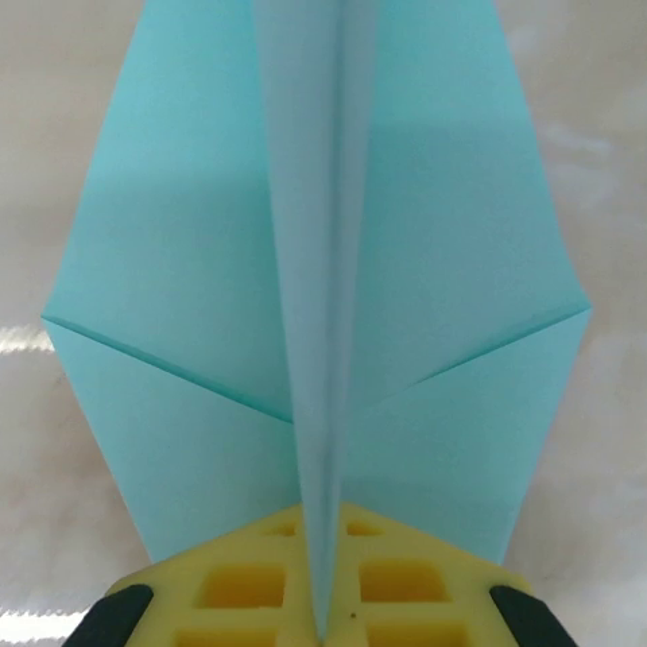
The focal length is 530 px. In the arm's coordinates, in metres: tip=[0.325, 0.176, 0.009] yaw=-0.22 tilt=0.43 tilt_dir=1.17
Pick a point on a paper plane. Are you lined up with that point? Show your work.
Paper plane: at (429, 270)
Going straight down, the gripper lands at: (323, 523)
Offset right in the image ≈ 0.020 m
Offset up in the image ≈ 0.045 m
Image right, in the arm's axes = (cos(yaw), sin(yaw)) = (cos(-0.22), sin(-0.22)) = (0.976, -0.218)
Image up, in the arm's axes = (-sin(yaw), cos(yaw)) = (0.218, 0.976)
Move = offset right × image right + offset up × image up = 0.020 × (0.976, -0.218) + 0.045 × (0.218, 0.976) = (0.029, 0.040) m
Target = tip + move = (0.325, 0.176) + (0.029, 0.040) = (0.354, 0.216) m
Length of the move = √(0.029² + 0.040²) = 0.049 m
Lined up (within 0.02 m)? 0.049 ≥ 0.02, so no
